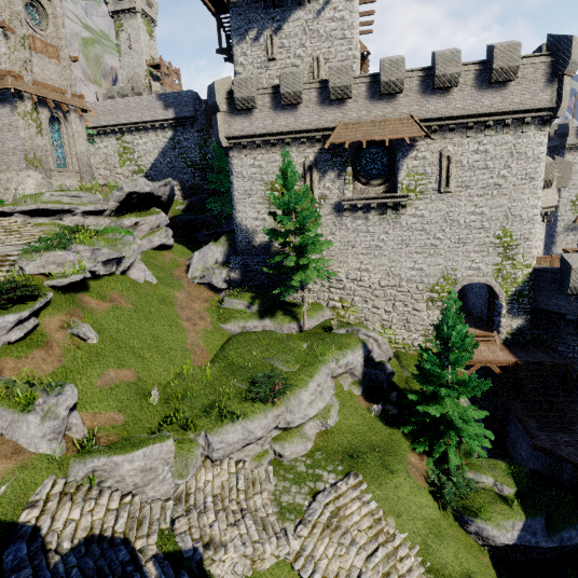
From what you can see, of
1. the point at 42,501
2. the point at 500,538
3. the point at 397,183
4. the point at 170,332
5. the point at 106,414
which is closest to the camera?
the point at 42,501

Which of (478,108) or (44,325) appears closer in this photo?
(44,325)

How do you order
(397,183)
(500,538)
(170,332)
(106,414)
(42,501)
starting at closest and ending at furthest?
(42,501)
(106,414)
(500,538)
(170,332)
(397,183)

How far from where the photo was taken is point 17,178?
73.8 feet

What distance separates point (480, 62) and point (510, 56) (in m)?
1.45

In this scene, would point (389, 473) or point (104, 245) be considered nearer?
point (389, 473)

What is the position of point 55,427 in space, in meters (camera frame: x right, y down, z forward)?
(-7.43, 4.37, 11.25)

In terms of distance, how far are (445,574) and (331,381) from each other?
816 cm

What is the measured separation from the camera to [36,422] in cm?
1111

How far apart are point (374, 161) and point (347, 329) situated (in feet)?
36.7

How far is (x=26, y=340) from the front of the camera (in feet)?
44.9

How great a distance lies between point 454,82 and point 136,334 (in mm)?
22247

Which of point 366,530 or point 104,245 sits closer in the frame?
point 366,530

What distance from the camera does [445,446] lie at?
54.5 ft

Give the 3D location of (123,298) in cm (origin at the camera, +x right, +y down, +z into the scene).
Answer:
(-920, 47, 1919)

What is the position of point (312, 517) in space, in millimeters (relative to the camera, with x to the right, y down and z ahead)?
(843, 8296, 13223)

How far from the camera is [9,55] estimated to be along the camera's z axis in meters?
21.1

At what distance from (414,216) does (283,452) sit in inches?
626

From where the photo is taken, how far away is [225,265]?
25.0m

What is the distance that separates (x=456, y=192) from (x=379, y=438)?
15145 millimetres

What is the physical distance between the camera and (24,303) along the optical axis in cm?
1391

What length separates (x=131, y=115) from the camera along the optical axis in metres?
36.3

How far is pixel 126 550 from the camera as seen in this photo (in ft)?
32.3
